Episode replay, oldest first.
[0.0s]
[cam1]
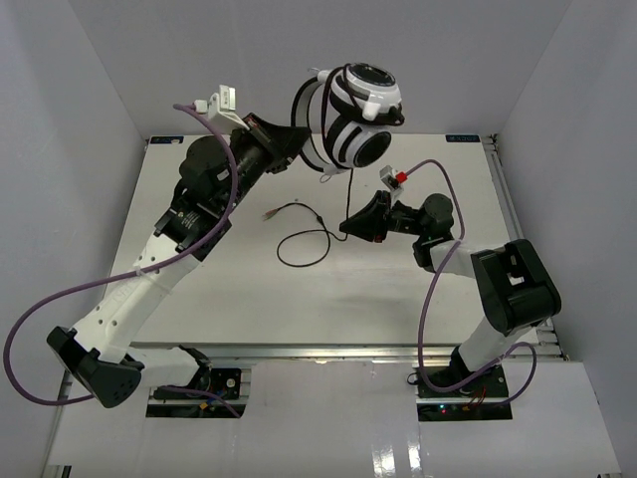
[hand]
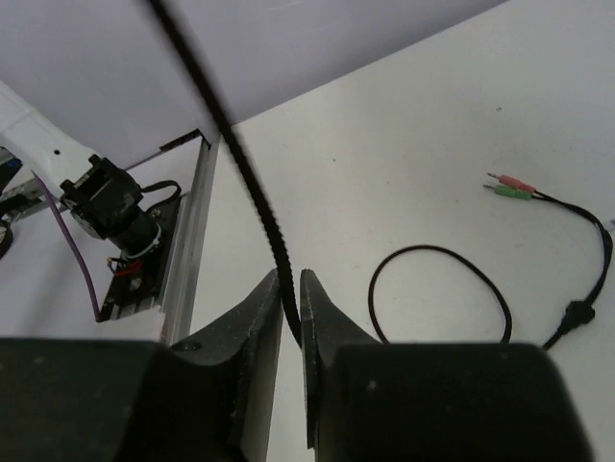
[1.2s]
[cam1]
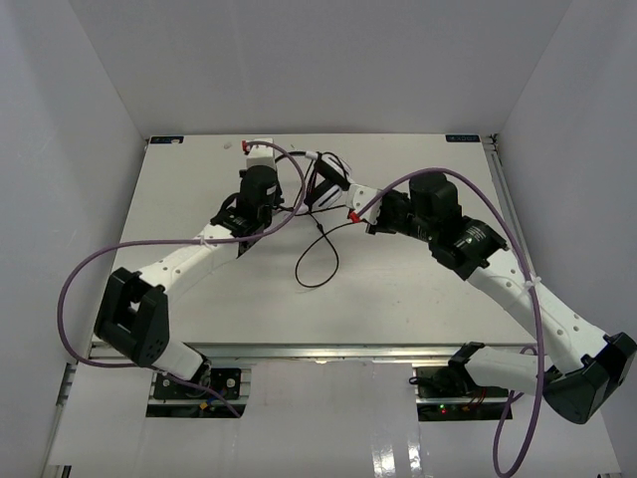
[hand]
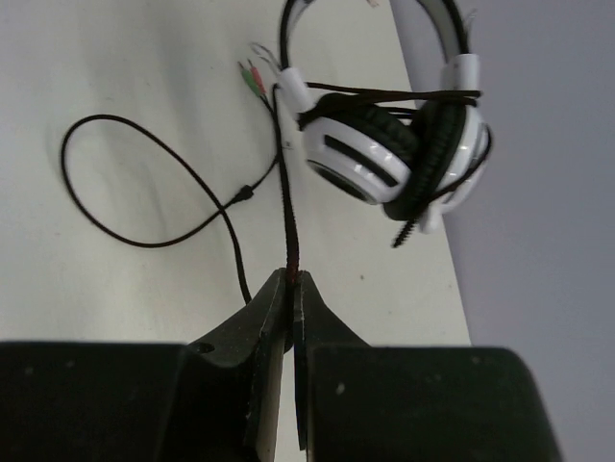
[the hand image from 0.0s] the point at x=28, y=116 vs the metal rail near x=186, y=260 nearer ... The point at x=28, y=116
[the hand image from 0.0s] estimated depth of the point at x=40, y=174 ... 440 mm
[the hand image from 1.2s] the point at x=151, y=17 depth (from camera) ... 417 mm
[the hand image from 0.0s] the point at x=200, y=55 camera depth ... 680 mm
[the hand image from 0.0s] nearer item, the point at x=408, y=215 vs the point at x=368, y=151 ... The point at x=408, y=215
